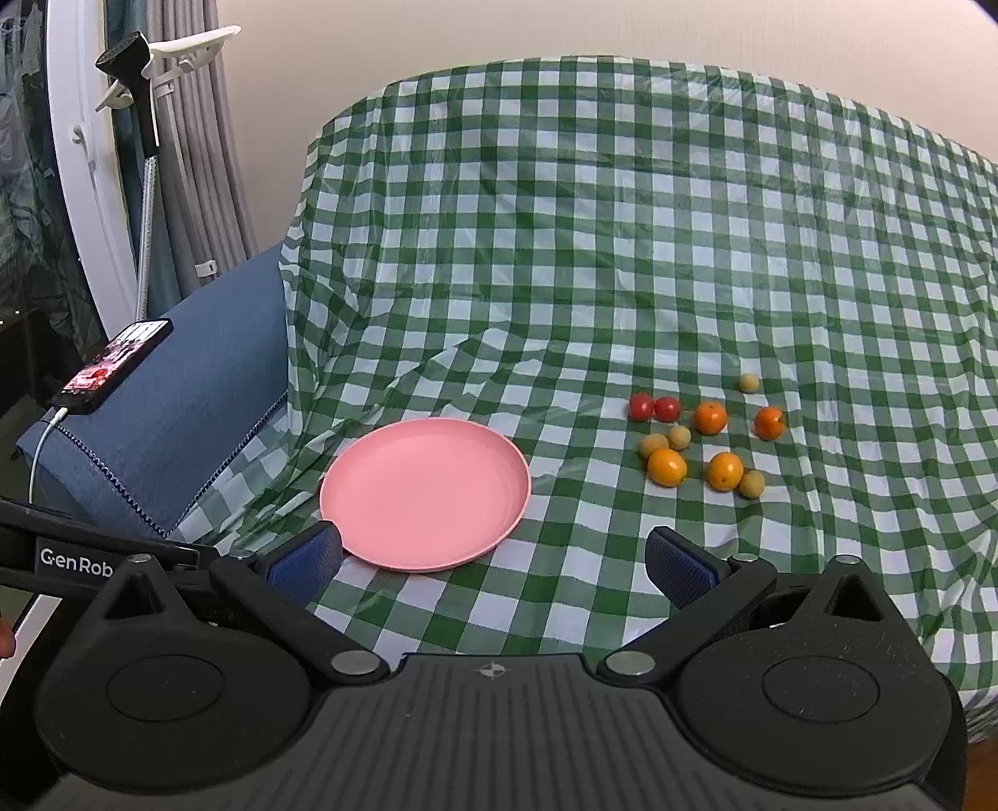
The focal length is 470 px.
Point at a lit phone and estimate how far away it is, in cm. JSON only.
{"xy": [116, 365], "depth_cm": 35.0}
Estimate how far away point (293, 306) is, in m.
0.547
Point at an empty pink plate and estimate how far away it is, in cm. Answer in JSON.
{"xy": [428, 493], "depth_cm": 44.7}
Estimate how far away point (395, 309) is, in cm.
68.6
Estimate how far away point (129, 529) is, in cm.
30.4
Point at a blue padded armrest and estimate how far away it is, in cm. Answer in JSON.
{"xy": [169, 425], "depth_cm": 36.6}
